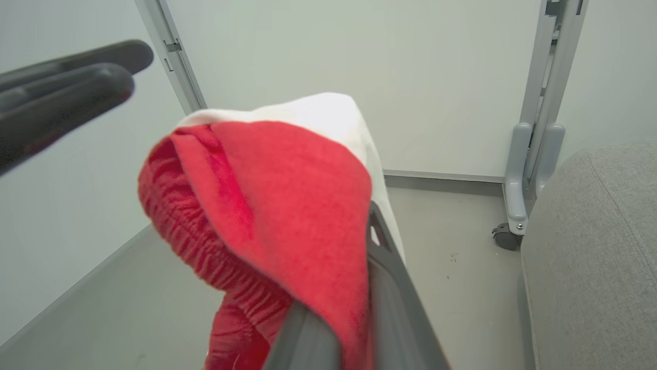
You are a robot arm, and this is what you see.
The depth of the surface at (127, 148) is 29.8 inches.
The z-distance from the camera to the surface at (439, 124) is 28.7 inches.
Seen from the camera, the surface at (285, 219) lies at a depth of 3.0 inches.
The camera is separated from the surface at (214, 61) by 34.6 inches.
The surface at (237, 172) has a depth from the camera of 3.5 inches.
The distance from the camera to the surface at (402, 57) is 26.5 inches.
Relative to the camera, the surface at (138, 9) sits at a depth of 28.5 inches.
